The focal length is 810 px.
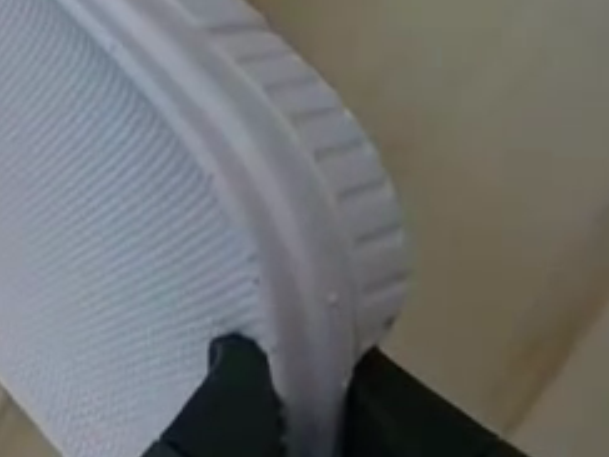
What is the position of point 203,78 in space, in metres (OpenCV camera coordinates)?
(-0.012, -0.018, 0.095)

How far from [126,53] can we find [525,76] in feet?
0.478

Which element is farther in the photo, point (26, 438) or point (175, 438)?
point (26, 438)

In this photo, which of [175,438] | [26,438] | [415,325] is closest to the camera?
[175,438]

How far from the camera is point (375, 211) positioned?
101 millimetres

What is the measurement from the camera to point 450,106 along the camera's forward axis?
225 mm

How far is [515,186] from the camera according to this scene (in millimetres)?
216

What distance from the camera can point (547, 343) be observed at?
208 mm

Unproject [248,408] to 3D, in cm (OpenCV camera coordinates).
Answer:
(-0.6, 1.8, 8.2)

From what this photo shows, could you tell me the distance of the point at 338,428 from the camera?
3.60 inches

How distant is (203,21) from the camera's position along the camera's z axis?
102 millimetres

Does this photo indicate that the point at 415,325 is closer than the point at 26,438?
Yes

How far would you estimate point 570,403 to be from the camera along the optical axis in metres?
0.205

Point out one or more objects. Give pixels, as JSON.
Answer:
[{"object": "textured sole", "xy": [76, 213]}]

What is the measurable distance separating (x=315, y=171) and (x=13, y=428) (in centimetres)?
21.5

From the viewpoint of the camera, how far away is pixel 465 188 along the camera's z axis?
0.723 ft

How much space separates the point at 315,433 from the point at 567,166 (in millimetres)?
142

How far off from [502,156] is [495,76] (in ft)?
0.072
